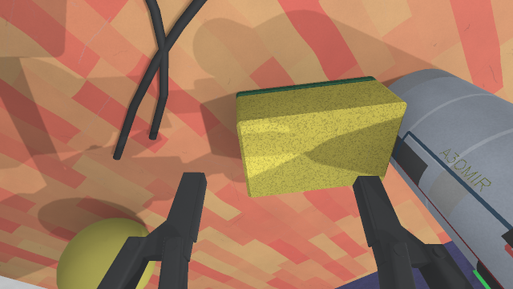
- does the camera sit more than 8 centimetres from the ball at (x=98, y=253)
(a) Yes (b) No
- (a)
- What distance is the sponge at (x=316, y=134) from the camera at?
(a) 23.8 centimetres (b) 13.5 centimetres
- (b)
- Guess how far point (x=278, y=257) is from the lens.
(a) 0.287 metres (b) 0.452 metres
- (a)
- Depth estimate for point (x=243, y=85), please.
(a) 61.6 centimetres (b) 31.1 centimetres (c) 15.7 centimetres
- (c)
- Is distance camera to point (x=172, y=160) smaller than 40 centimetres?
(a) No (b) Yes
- (b)
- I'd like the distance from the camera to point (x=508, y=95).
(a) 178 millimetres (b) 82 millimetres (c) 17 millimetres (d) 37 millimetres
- (a)
